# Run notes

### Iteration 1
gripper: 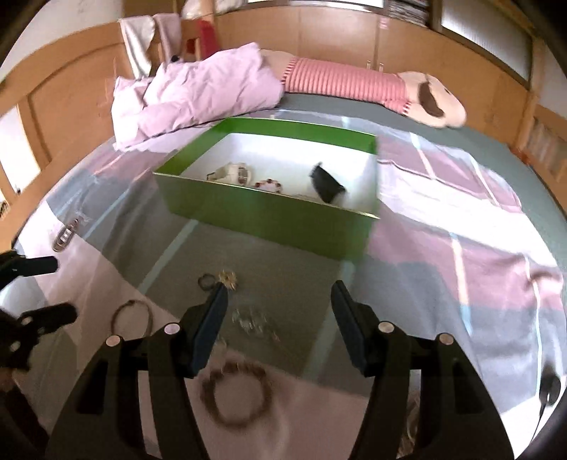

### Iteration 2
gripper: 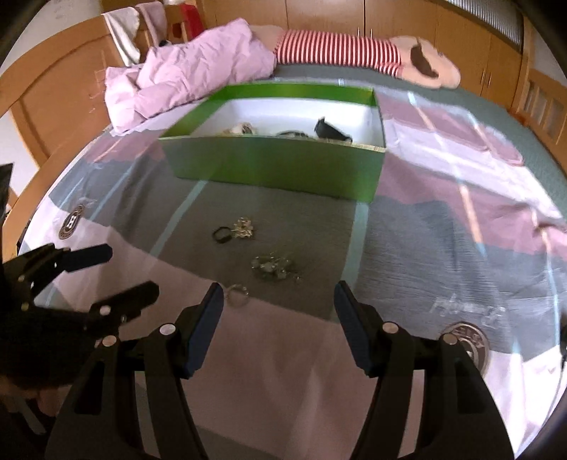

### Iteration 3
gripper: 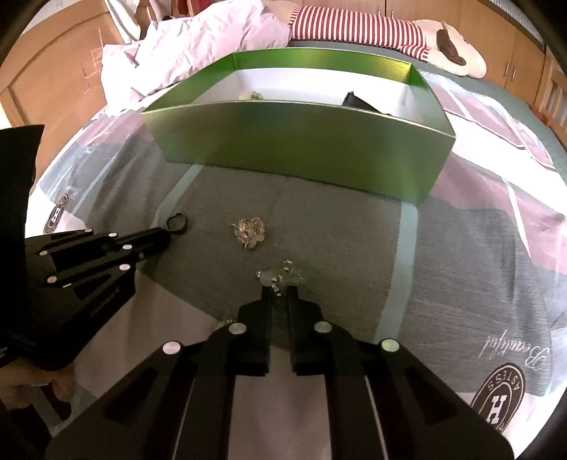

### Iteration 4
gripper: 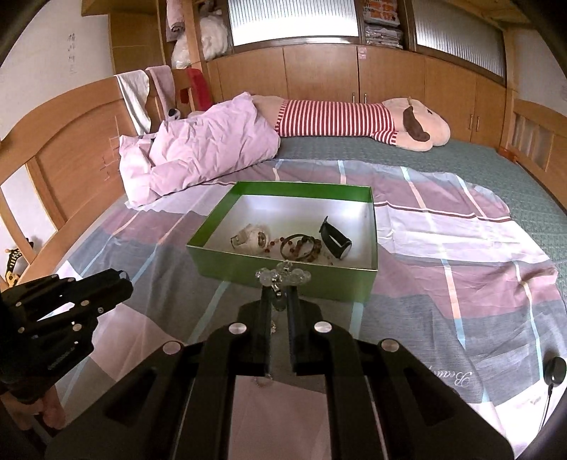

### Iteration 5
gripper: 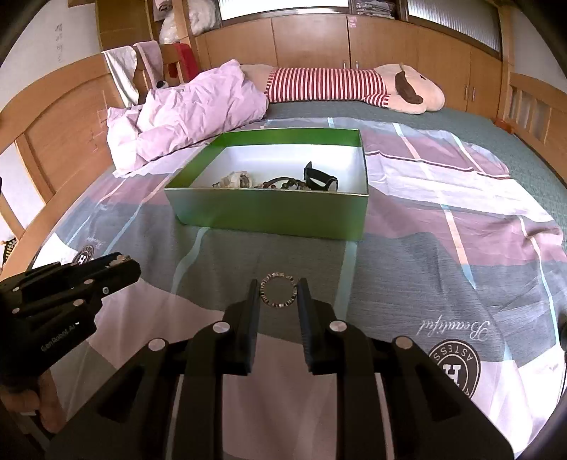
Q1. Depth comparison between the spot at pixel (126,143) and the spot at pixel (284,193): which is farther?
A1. the spot at pixel (126,143)

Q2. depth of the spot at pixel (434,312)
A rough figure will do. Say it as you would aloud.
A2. one hundred seventy-seven millimetres

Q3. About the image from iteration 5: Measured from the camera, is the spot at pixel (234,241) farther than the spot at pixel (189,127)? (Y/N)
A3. N

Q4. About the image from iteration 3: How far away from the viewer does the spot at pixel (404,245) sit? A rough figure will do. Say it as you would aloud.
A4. one hundred forty millimetres

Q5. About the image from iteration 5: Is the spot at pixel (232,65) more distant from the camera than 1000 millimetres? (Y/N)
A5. N

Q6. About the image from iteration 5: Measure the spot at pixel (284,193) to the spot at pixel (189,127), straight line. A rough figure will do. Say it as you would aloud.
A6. four hundred seventy-nine millimetres

